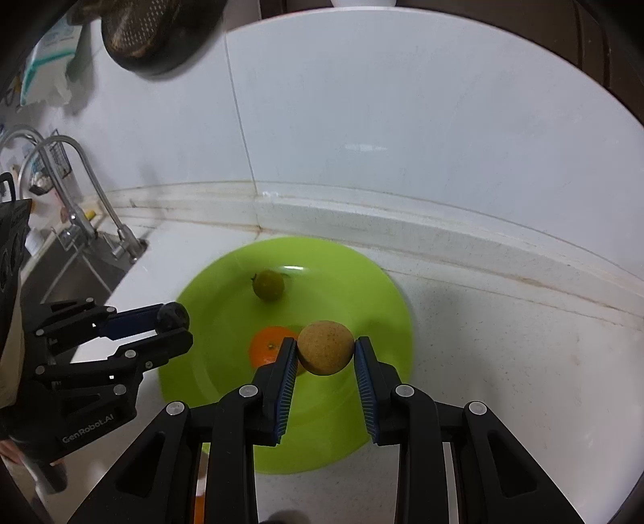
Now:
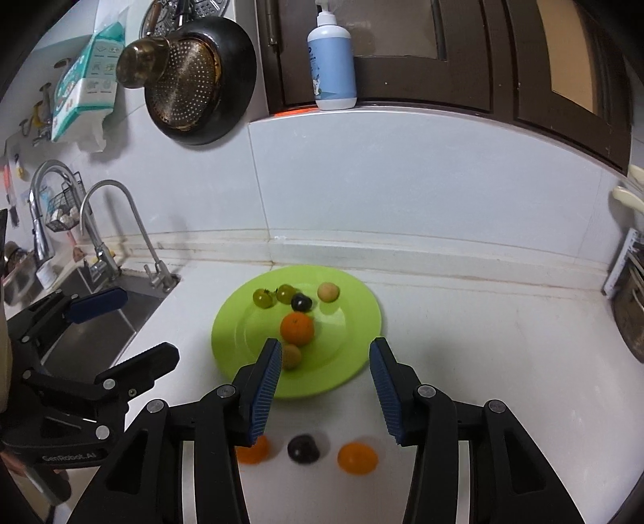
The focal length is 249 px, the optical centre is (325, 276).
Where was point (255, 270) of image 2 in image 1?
[237, 237]
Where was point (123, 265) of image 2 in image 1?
[99, 227]
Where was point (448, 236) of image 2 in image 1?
[515, 220]
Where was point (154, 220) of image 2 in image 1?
[124, 173]
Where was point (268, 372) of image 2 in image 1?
on the gripper
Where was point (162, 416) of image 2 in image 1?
on the gripper
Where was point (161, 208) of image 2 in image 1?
[131, 159]
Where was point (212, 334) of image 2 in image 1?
hidden
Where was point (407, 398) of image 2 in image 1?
on the gripper
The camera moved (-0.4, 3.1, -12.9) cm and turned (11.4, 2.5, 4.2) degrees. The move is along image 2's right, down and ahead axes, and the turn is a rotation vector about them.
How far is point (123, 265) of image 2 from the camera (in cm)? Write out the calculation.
In image 1: (99, 227)
Lens distortion: too large to triangulate
Estimated depth ≈ 51.9 cm
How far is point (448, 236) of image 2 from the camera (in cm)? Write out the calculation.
In image 1: (515, 220)
Lens distortion: too large to triangulate
Estimated depth ≈ 34.1 cm
